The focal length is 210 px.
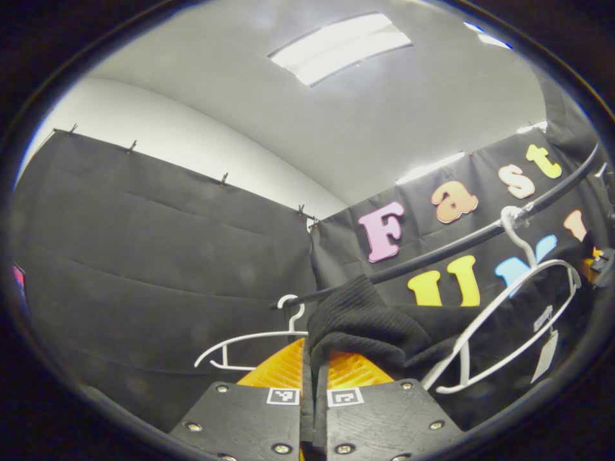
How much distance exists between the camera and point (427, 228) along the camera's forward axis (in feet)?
3.005

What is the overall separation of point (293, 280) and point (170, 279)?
64.2 cm

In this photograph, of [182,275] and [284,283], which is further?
[284,283]

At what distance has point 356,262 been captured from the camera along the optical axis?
3.641 feet

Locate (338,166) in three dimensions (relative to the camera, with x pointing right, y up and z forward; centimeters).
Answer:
(39.1, 93.2, 247.0)

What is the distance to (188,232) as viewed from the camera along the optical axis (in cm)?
80.8

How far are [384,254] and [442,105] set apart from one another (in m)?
1.992

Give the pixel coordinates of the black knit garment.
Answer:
(372, 323)

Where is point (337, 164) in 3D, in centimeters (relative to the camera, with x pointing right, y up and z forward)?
(37.1, 95.1, 244.2)

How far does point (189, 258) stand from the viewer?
74.2cm

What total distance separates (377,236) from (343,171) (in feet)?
5.563

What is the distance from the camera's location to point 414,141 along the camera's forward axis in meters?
1.928

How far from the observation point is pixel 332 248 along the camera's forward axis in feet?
4.187

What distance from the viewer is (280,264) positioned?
43.50 inches

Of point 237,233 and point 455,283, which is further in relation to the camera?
point 237,233

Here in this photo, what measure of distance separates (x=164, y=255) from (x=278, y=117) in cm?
193.6

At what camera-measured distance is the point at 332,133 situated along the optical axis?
206.6 centimetres

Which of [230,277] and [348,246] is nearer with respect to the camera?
[230,277]
